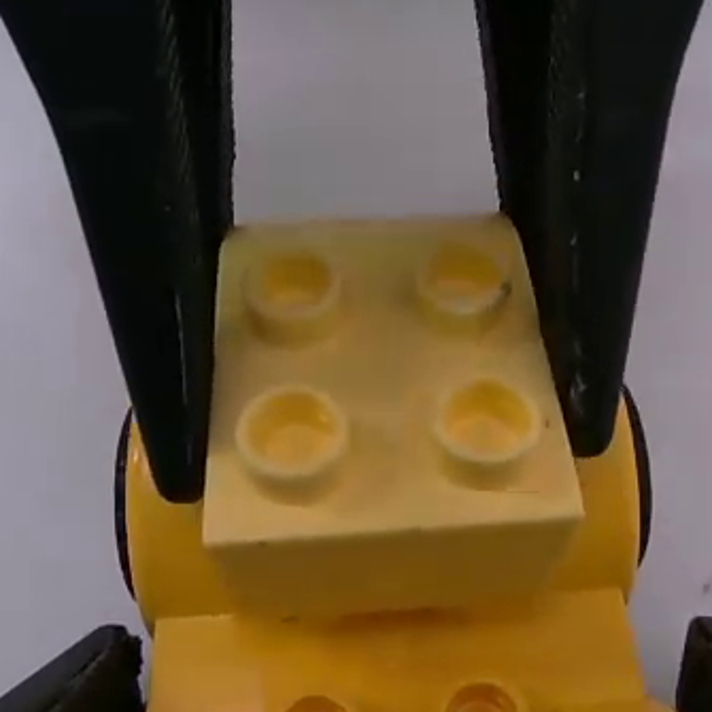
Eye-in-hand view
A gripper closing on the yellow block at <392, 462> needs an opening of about 1.3 inches.
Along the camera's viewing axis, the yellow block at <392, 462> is 2.9 inches out.
